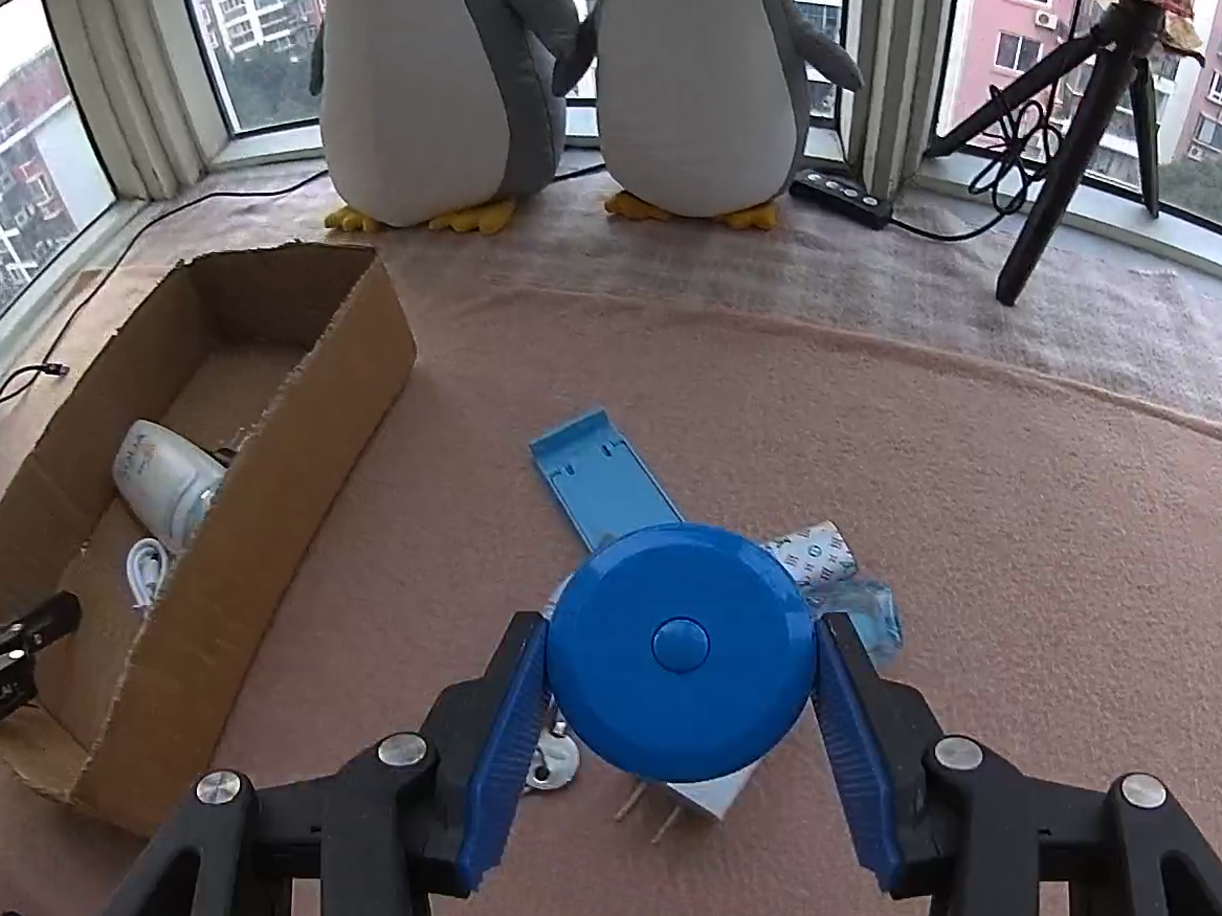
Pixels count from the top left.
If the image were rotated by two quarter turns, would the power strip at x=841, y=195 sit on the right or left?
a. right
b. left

b. left

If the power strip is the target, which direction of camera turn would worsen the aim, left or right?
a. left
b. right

a. left

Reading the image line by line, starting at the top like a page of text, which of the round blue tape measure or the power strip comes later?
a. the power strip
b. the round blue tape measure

b. the round blue tape measure

